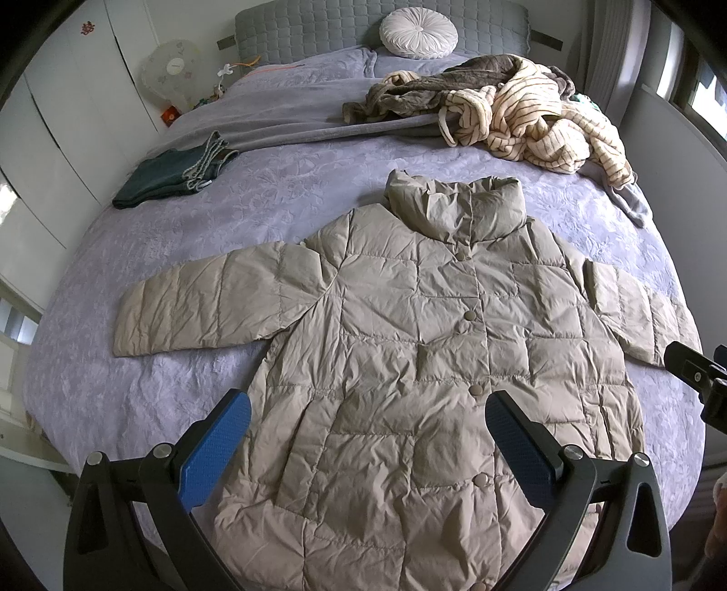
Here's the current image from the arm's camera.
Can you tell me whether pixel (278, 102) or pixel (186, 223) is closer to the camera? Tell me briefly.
pixel (186, 223)
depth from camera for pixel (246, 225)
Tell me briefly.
About 46.9 cm from the camera.
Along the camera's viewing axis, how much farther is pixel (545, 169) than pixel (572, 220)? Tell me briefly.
Pixel (545, 169) sits 9.2 cm further back.
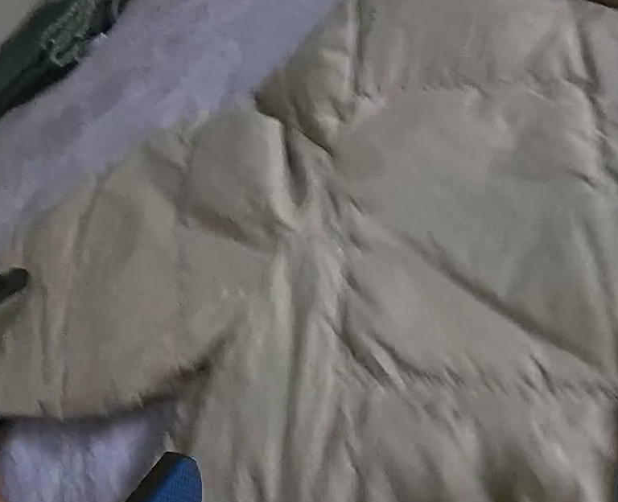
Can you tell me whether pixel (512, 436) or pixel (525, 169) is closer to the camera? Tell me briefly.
pixel (512, 436)
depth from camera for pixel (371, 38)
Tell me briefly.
About 21.1 cm from the camera.
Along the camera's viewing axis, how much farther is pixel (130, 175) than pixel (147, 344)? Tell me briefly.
Pixel (130, 175) sits 6.8 cm further back.
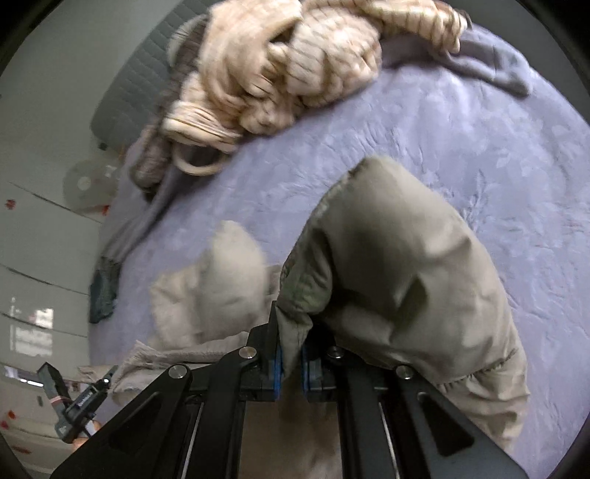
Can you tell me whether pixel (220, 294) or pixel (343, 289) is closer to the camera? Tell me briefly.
pixel (343, 289)
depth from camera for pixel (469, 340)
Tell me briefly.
About 5.1 cm from the camera.
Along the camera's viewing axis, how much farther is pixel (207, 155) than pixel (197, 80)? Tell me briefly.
Pixel (207, 155) sits 11.3 cm further back.
